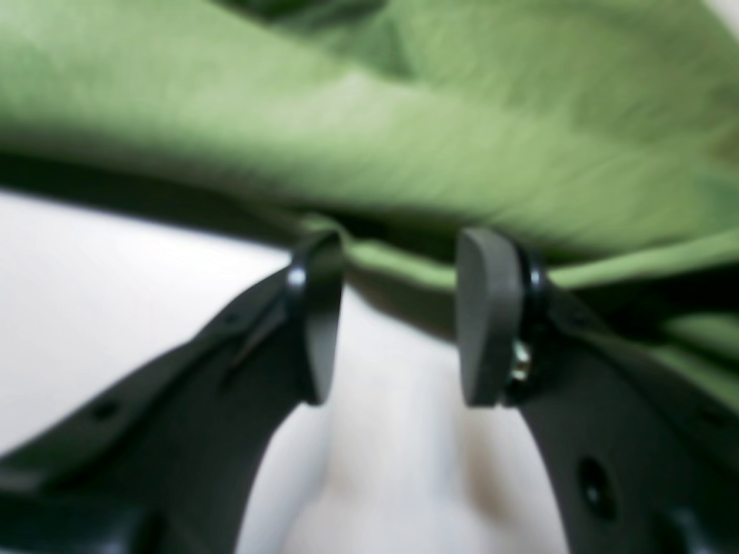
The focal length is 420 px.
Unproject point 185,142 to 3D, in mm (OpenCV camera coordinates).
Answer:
(-52, -39, 126)

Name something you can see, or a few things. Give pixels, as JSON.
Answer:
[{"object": "t-shirt", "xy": [445, 155]}]

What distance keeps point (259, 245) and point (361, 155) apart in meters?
0.048

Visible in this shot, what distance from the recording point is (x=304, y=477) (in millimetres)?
132

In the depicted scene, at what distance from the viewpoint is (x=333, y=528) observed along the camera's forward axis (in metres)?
0.130

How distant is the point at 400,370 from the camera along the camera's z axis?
0.476ft

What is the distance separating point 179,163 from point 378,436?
0.105 meters

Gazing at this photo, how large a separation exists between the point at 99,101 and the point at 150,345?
0.234 feet

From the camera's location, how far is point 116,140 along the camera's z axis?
12.6cm

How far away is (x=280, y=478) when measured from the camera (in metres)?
0.131

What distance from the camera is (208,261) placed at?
0.143m

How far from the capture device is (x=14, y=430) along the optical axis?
121mm

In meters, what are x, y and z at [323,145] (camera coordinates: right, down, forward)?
(-0.013, -0.040, 0.127)

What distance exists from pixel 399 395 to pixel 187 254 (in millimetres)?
85

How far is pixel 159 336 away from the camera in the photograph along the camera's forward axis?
0.445ft
